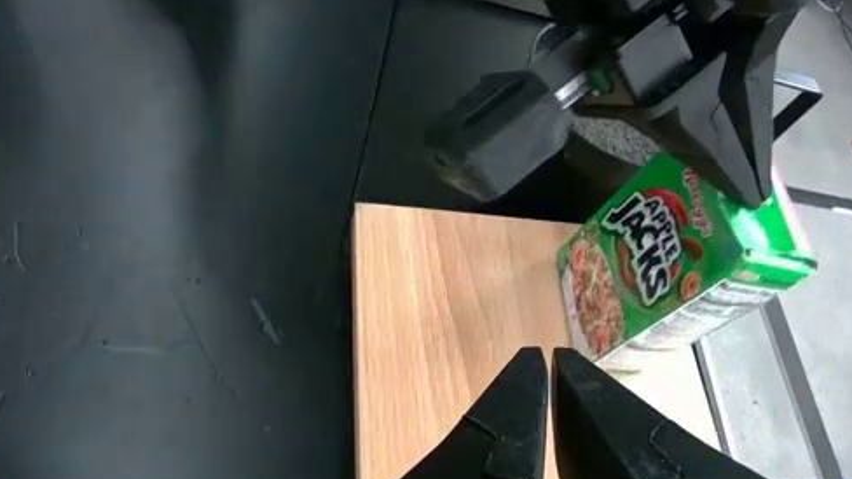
* **the green cereal carton located at 680,257 width estimate (m):** 0.081
* **length estimate for the green cereal carton located at 680,257 (m):** 0.127
* **the green cereal carton located at 680,257 distance from lens (m):** 0.249
